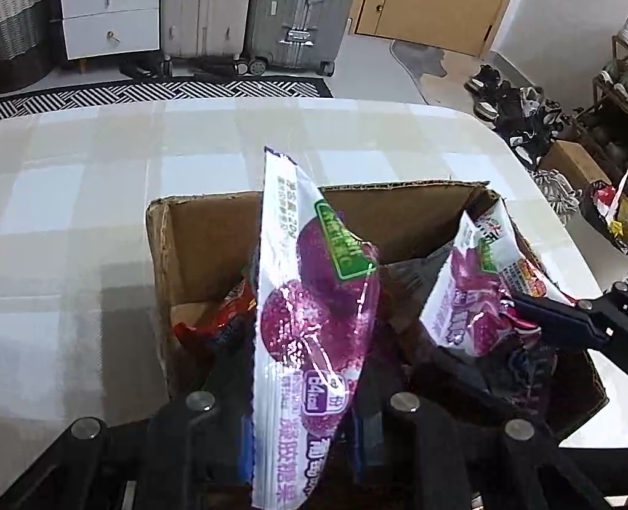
i need the depth for the spot at <604, 365>
Give it in inches. Digits only.
Answer:
10.6
Could you estimate how far the pale checked cloth at <36, 216> is from the camera? Give it in inches. Digits only.
Answer:
10.4
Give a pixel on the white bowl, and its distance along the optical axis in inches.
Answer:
no white bowl in this image
the tall purple candy bag at <307, 312> vs the spot at <15, 44>, which is further away
Answer:
spot at <15, 44>
